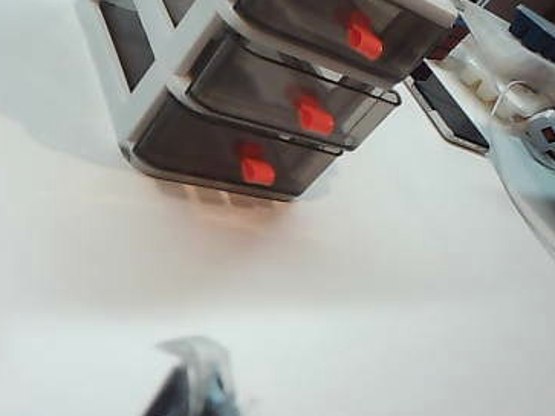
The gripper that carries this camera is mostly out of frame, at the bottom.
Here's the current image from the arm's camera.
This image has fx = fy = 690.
> How far is the drawer seen at (246, 83) from my fingertips?
10.6 inches
